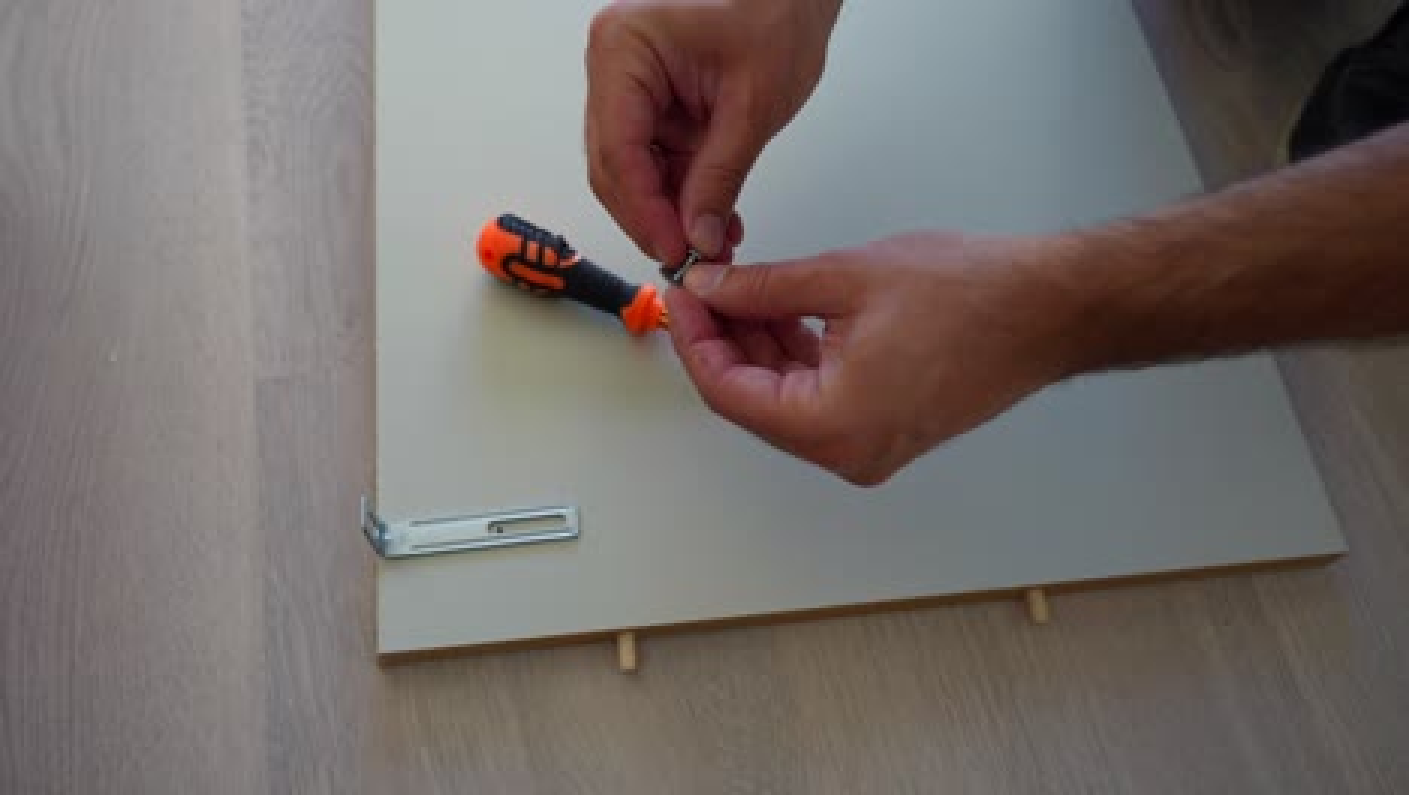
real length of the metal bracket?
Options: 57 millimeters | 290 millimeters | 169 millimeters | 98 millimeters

98 millimeters

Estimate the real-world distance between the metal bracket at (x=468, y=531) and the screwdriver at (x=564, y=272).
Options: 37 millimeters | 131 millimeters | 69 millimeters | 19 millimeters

131 millimeters

